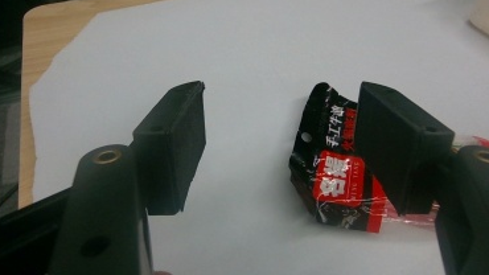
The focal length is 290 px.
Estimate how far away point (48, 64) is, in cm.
28.6
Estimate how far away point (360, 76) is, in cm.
28.8
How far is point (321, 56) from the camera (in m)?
0.305
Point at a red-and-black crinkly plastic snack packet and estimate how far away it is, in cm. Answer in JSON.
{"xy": [340, 191], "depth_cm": 19.1}
